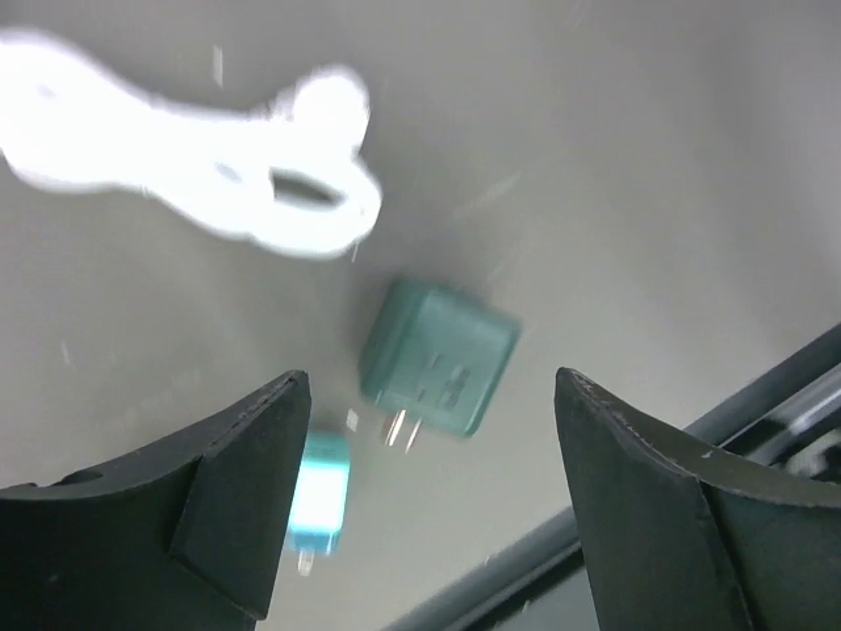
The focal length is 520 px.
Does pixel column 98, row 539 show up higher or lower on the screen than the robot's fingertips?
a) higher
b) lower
b
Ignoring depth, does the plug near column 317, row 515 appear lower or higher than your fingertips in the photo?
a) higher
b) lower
b
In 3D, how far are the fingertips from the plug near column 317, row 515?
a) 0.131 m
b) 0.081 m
a
